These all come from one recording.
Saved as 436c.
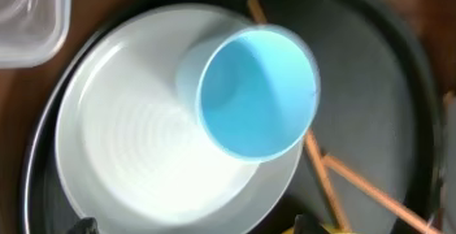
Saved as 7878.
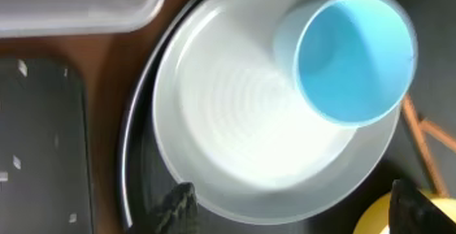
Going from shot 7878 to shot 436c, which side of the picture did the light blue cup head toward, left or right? left
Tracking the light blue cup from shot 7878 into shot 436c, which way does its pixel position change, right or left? left
